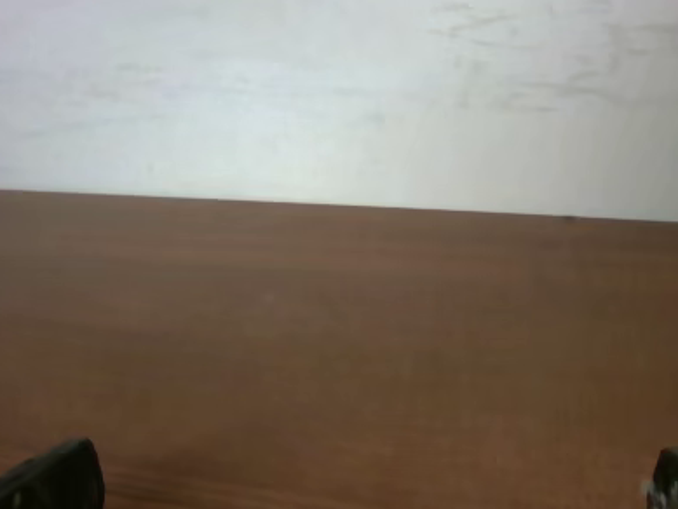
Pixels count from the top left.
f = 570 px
Question: Estimate how far from the lens the white wall near (x=349, y=72) is. Answer in centimetres. Reply in plain English.
Answer: Depth: 57.6 cm.

Question: Measured from the camera, is the point at (x=284, y=413) farther than the point at (x=581, y=143)?
Answer: No.

Question: Between the point at (x=284, y=413) and the white wall near (x=349, y=72), what's the distance? Answer in centimetres. Reply in plain English.
Answer: ~36.3 cm

Question: Which is closer to the camera if you compare the point at (x=11, y=384) and the point at (x=250, y=241)? Reply in plain English.
Answer: The point at (x=11, y=384) is nearer.

Question: how far apart the point at (x=581, y=143) and the point at (x=670, y=278)
Answer in centimetres. Reply in plain English.
Answer: Roughly 16.4 cm.

